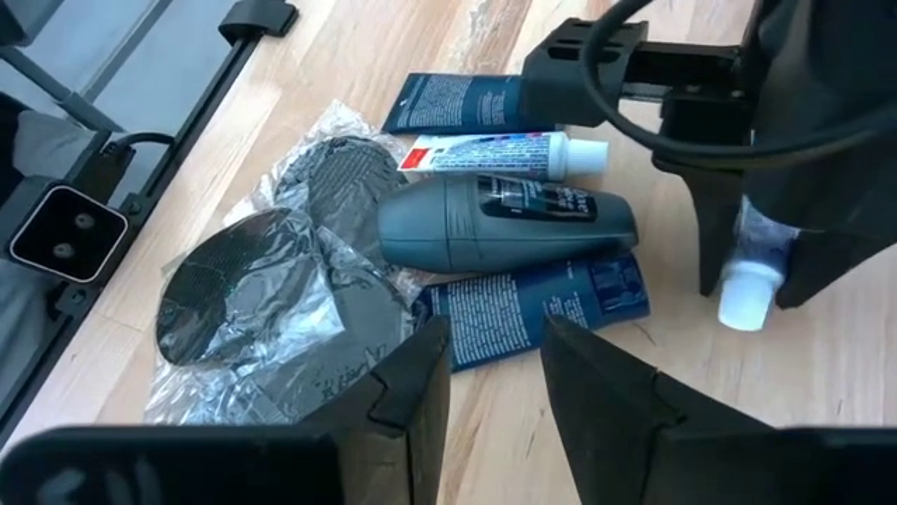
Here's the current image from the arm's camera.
- Relative to the gripper, how far over to the left or right is the grey bottle located at (x=498, y=227)? Measure in cm. Number only. Positive means right.
= +0.8
- What's the left/right, up/down, in/out move that gets the jaws onto the white printed tube located at (x=503, y=152)? Measure in cm. Number only. Positive means right and up and forward.
= (+1.4, +2.5, +12.7)
- How far does the hand have to reach forward to get level with the grey bottle located at (x=498, y=227)? Measure in cm. Number only.
= 8.0
